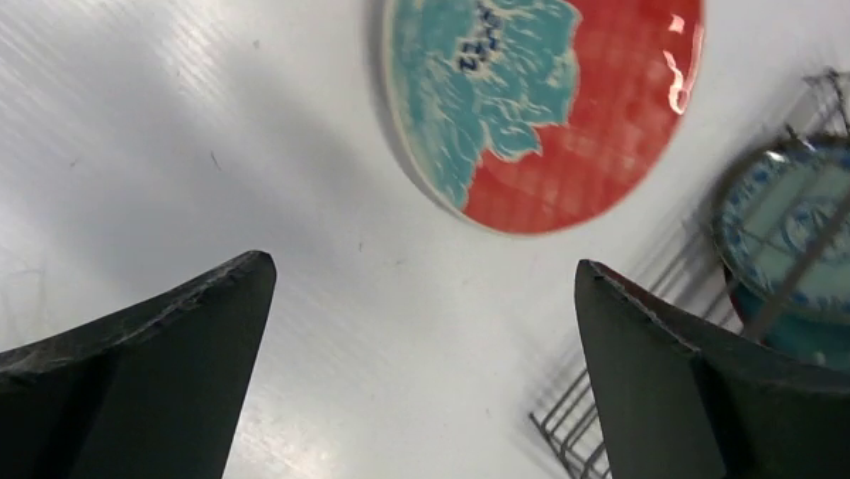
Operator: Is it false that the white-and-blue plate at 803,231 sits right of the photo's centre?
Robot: no
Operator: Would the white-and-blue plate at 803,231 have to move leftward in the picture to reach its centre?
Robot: yes
